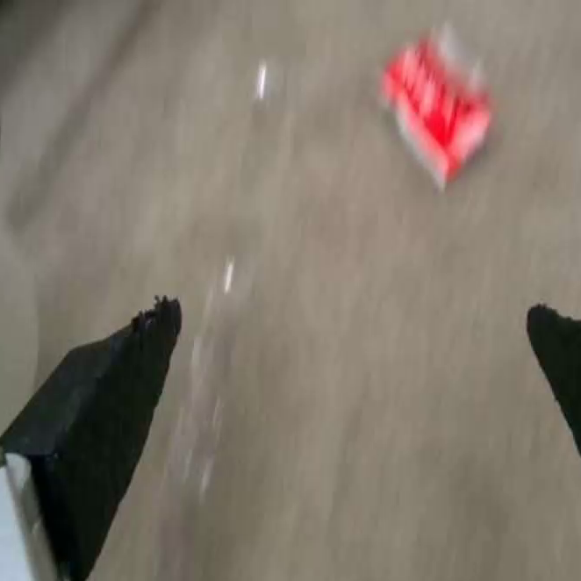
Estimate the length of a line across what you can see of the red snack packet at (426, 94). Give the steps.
True size ≈ 15.4 cm
Endpoints: (396, 56), (473, 153)
Size in the image = √((473 − 396)² + (153 − 56)²) = 124 px
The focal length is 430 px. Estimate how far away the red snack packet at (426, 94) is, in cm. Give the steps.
Depth = focal length × true size / size in the image = 430 × 15.4 / 124 = 53.4 cm
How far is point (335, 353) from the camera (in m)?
0.414
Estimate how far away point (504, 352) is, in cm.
39.4
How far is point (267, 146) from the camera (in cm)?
56.8
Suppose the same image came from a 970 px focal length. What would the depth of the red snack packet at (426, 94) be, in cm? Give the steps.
Depth = focal length × true size / size in the image = 970 × 15.4 / 124 = 120.5 cm
